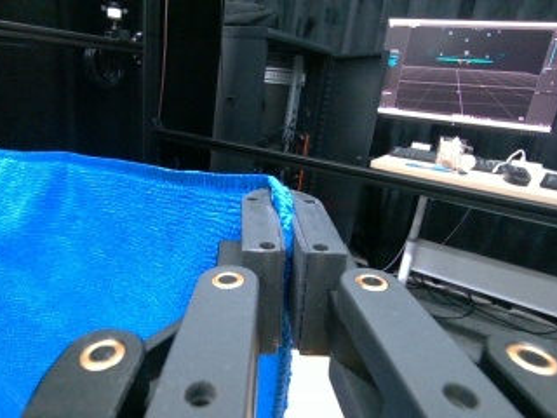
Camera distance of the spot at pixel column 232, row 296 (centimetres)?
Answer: 6.7 centimetres
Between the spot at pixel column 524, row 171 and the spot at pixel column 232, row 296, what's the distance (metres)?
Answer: 1.472 metres
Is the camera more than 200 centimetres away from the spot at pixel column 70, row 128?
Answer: no
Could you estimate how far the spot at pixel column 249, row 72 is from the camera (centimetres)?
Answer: 153.3 centimetres
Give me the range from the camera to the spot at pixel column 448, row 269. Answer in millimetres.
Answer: 1606 millimetres
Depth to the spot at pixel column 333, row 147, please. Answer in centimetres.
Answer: 189.9 centimetres
